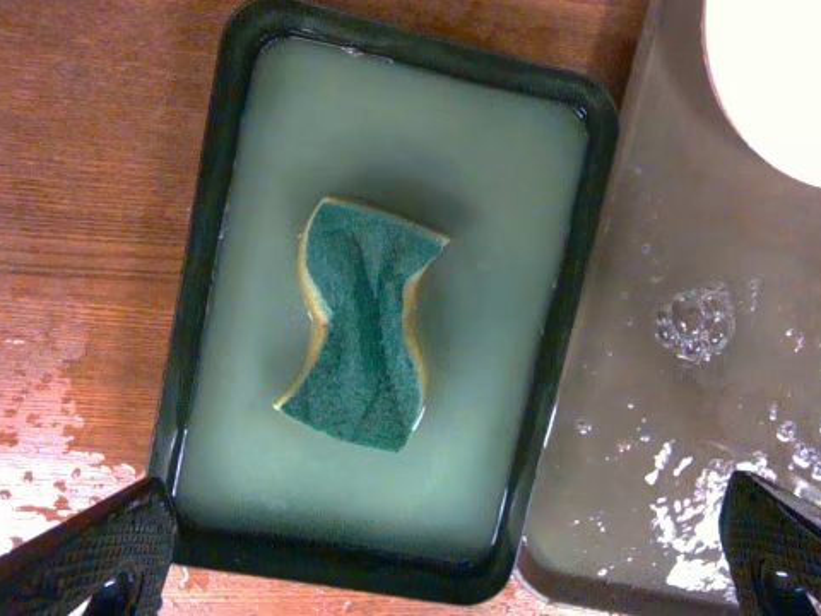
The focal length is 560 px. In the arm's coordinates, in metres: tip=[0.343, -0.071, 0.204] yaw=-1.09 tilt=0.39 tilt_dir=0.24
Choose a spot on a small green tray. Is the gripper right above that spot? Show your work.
Small green tray: at (212, 308)
Spot straight below the gripper: (413, 345)
Offset right in the picture ~ -0.104 m
Offset up in the picture ~ 0.017 m
Picture right, in the arm's axes = (cos(yaw), sin(yaw)) = (cos(-1.09), sin(-1.09)) = (0.462, -0.887)
Picture up, in the arm's axes = (-sin(yaw), cos(yaw)) = (0.887, 0.462)
Move = offset right * picture right + offset up * picture up = -0.104 * (0.462, -0.887) + 0.017 * (0.887, 0.462) = (-0.033, 0.100) m
Goal = tip + move = (0.343, -0.071) + (-0.033, 0.100) = (0.310, 0.029) m
Length of the move = sqrt((-0.033)**2 + 0.100**2) = 0.105 m
Lined up (within 0.02 m)? 0.105 >= 0.02, so no
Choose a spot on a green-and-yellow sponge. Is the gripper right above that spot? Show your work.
Green-and-yellow sponge: at (354, 325)
Spot straight below the gripper: (413, 345)
Offset right in the picture ~ -0.028 m
Offset up in the picture ~ 0.010 m
Picture right, in the arm's axes = (cos(yaw), sin(yaw)) = (cos(-1.09), sin(-1.09)) = (0.462, -0.887)
Picture up, in the arm's axes = (-sin(yaw), cos(yaw)) = (0.887, 0.462)
Move = offset right * picture right + offset up * picture up = -0.028 * (0.462, -0.887) + 0.010 * (0.887, 0.462) = (-0.004, 0.029) m
Goal = tip + move = (0.343, -0.071) + (-0.004, 0.029) = (0.339, -0.042) m
Length of the move = sqrt((-0.004)**2 + 0.029**2) = 0.029 m
Lined up (within 0.02 m)? 0.029 >= 0.02, so no
